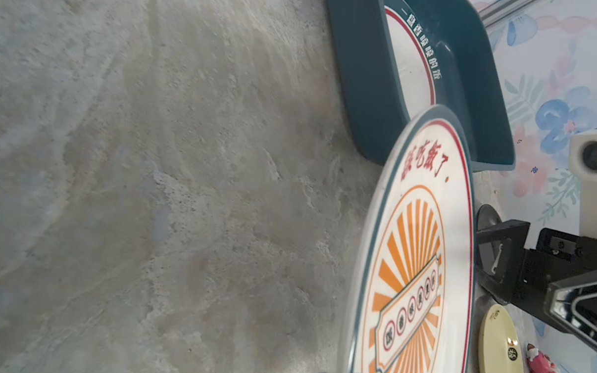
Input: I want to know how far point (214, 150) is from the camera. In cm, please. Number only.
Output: 22.8
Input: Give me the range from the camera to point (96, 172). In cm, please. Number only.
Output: 18.3
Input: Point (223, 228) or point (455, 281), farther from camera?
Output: point (223, 228)
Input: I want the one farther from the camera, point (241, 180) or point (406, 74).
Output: point (406, 74)
